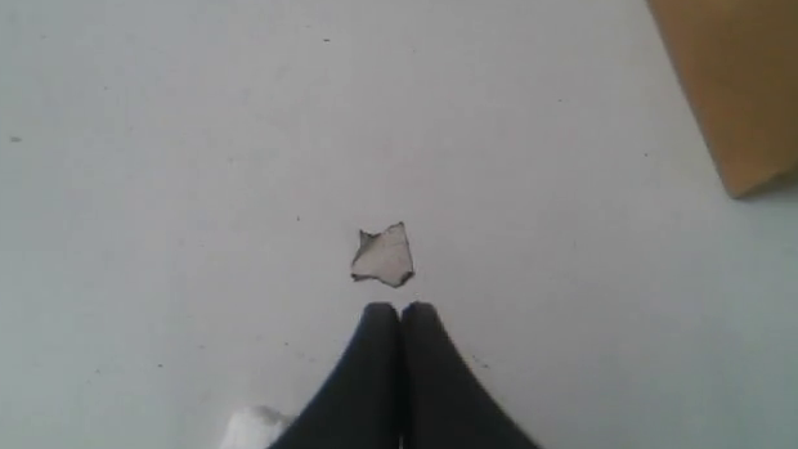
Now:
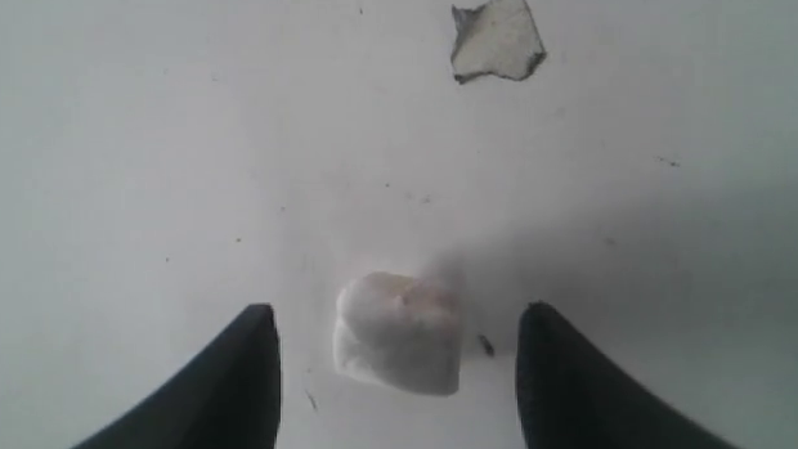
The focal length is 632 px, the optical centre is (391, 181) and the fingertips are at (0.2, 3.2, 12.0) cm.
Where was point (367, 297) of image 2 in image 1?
[256, 417]
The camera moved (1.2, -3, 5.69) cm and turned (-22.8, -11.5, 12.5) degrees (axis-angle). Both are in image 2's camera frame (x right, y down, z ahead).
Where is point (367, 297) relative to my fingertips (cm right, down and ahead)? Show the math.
Match in image 1: (256, 417)
Lens distortion: small
Corrected for the turn = (256, 417) rotated by (22.8, 11.5, -12.5) degrees = (413, 163)
Parallax in y = 163 - 297 = -134 px
Pixels from centre = 163 - 181 = -18 px
Depth = (focal length * move down - pixels from centre * move ahead) / parallax = (632 * (-3) - (-18) * 5.69) / (-134) = (-1896 - (-102.42)) / (-134) = -1793.58 / (-134) = 13.4 cm
Right of the camera = (x - centre x) * depth / focal length = (367 - 391) * 13.4 / 632 = -0.5 cm
Down from the camera = (y - centre y) * depth / focal length = (297 - 181) * 13.4 / 632 = 2.5 cm
Offset = (right, down, depth) - fingertips = (-0.5, 2.5, 13.4) - (0.2, 3.2, 12.0) = (-0.7, -0.7, 1.4) cm
Would the fingertips close on that exact spot? no
